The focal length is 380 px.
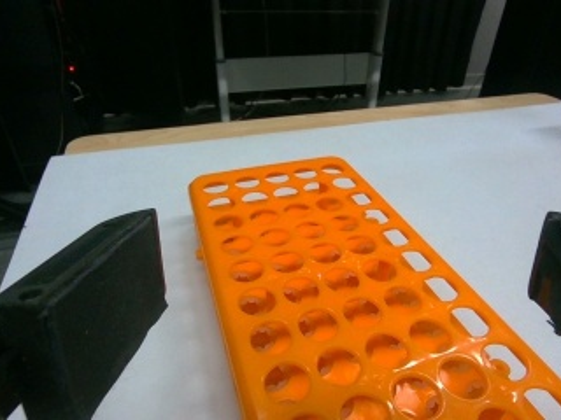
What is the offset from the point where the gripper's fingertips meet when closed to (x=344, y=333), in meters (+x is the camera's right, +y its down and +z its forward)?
(0.010, 0.048, 0.057)

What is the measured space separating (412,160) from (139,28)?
59.83 inches

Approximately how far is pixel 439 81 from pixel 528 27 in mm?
1311

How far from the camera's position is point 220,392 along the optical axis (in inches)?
7.89

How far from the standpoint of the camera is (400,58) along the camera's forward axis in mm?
2344

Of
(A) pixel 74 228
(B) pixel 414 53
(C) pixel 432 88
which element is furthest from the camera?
(C) pixel 432 88

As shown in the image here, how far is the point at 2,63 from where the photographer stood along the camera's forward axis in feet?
3.827

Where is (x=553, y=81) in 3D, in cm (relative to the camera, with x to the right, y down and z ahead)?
(90.8, -43.0, 119.1)

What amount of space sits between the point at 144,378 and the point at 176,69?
158.1 cm

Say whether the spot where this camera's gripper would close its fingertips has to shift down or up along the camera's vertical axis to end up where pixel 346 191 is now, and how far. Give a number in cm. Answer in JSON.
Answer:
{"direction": "up", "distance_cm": 2.1}

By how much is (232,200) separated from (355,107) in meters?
2.107

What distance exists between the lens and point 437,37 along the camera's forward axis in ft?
7.681

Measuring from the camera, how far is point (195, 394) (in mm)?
200

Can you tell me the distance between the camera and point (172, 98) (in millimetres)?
1684

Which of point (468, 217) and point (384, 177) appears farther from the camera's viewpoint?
point (384, 177)

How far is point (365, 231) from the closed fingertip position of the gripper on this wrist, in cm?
12.3

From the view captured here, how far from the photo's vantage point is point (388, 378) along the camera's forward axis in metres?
0.151

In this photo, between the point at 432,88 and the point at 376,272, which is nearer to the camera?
the point at 376,272

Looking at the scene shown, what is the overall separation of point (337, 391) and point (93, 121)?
6.353 feet

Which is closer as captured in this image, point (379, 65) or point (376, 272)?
point (376, 272)

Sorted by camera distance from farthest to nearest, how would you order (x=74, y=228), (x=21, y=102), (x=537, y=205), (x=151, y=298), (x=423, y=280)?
(x=21, y=102) → (x=537, y=205) → (x=74, y=228) → (x=423, y=280) → (x=151, y=298)

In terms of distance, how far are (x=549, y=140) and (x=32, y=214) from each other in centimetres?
56.9

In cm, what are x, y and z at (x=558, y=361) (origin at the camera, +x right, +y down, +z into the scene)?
(16.1, 8.8, 20.6)

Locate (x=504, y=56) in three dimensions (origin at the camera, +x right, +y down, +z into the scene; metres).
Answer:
(0.851, -0.585, 1.378)

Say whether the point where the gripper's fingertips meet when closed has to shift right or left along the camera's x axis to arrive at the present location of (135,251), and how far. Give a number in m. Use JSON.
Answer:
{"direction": "left", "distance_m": 0.048}

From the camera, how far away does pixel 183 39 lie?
1973 mm

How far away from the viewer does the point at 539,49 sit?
4.027 feet
